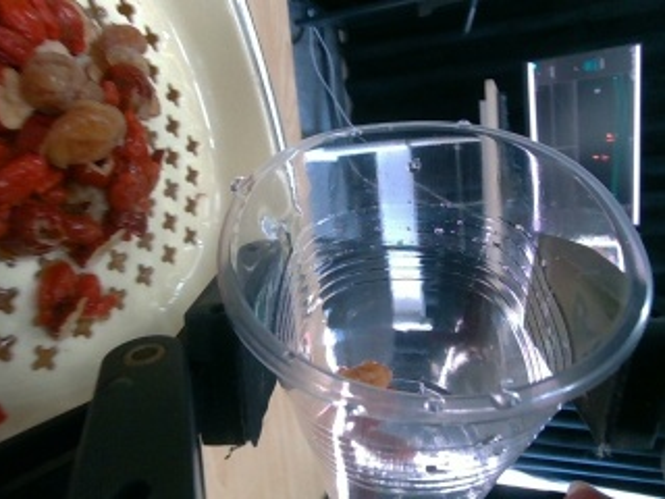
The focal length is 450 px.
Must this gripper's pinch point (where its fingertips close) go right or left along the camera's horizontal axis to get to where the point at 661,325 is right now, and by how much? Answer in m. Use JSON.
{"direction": "right", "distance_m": 0.035}

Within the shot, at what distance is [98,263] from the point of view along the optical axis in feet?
0.44

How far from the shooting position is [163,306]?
6.16 inches

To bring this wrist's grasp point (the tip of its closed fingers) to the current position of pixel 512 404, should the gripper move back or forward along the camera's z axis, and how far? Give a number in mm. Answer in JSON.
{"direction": "back", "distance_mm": 54}

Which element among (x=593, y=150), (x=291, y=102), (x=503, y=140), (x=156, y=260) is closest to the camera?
(x=503, y=140)

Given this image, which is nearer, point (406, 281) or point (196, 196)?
point (406, 281)

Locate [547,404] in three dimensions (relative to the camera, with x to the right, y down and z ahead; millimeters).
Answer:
(29, 21, 58)

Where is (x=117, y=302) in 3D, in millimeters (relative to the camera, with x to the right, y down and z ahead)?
(-64, 16, 140)

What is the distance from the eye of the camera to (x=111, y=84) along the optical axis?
12.1cm

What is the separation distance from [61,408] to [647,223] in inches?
85.11

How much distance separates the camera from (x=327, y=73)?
2.02 meters

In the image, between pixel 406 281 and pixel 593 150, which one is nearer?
pixel 406 281

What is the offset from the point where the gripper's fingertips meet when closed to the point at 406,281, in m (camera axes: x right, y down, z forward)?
(0.006, 0.004, 0.029)

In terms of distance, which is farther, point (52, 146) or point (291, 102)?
point (291, 102)

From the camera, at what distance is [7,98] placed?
0.10m

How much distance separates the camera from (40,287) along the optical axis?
0.389ft

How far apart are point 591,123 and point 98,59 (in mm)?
1804

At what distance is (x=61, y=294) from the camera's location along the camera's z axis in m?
0.12

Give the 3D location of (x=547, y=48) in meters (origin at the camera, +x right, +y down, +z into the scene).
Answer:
(0.879, -0.821, 1.777)

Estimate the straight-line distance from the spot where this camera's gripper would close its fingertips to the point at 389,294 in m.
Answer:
0.03

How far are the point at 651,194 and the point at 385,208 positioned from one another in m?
2.08

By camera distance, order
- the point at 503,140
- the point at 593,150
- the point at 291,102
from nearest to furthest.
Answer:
1. the point at 503,140
2. the point at 291,102
3. the point at 593,150

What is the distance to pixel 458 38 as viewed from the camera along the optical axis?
191.3 centimetres

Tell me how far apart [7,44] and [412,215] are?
0.10 meters

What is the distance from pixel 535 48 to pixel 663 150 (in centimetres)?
65.8

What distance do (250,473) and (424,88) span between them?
1.93 m

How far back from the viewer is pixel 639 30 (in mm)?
1646
